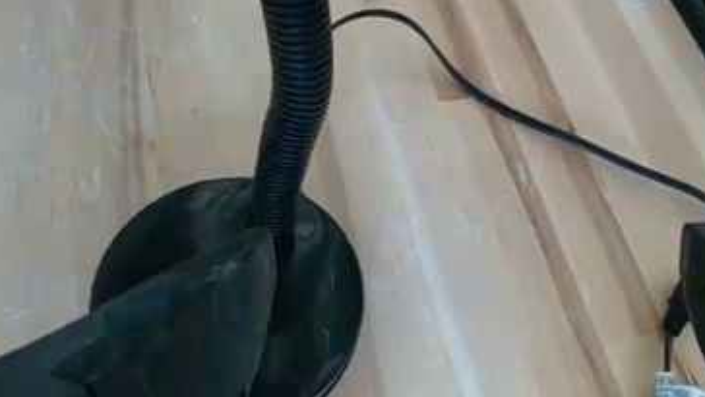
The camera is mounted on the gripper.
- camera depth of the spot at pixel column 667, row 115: 0.43 metres
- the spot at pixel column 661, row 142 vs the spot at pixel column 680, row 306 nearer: the spot at pixel column 680, row 306
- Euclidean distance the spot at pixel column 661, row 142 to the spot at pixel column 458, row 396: 0.23 metres
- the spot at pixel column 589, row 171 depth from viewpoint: 0.40 metres
